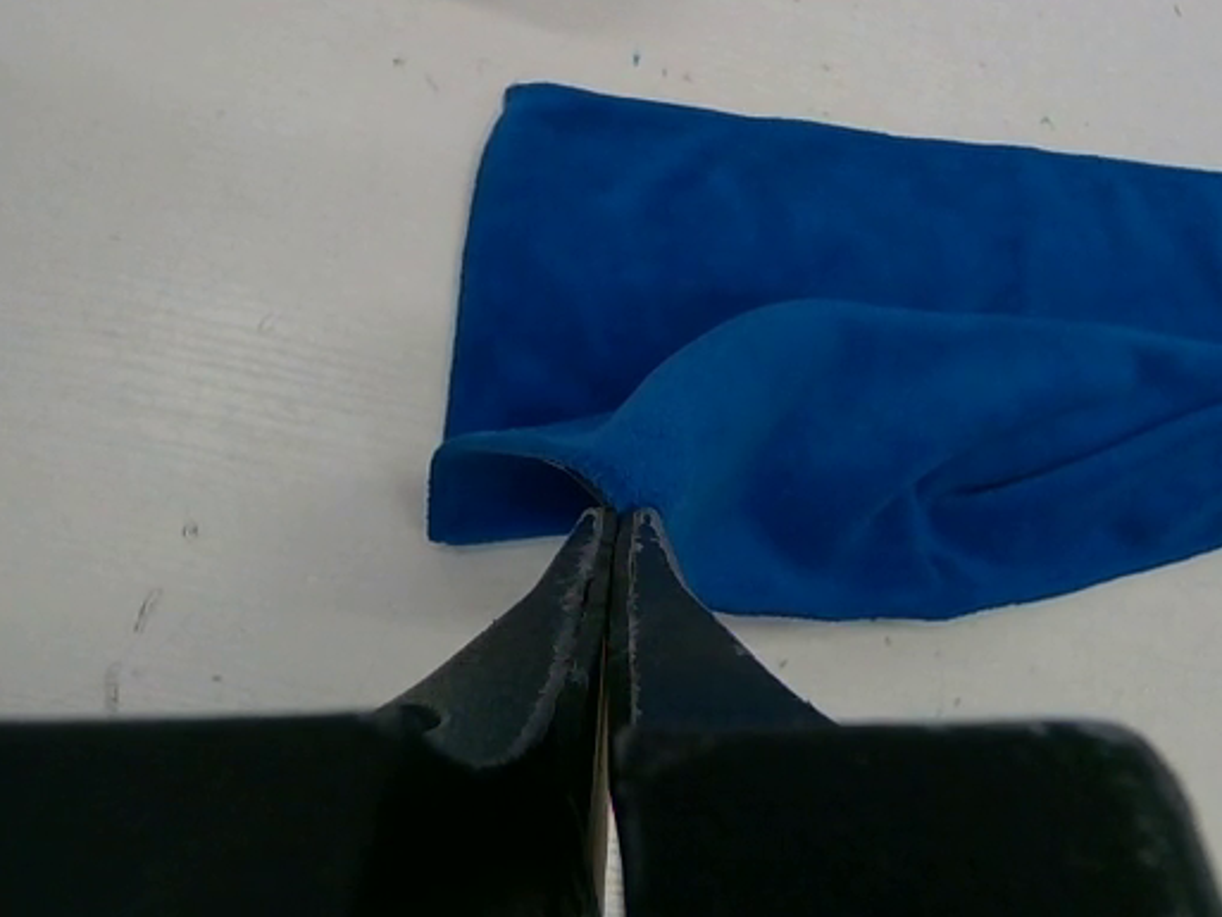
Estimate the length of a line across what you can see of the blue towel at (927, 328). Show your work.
Real size ~ 16.5 cm
Edge pixels: (924, 616), (929, 142)
Size in the image = sqrt((929 - 924)**2 + (616 - 142)**2) = 474 px
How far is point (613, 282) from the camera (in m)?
0.292
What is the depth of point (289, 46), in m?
0.285
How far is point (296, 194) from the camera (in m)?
0.277
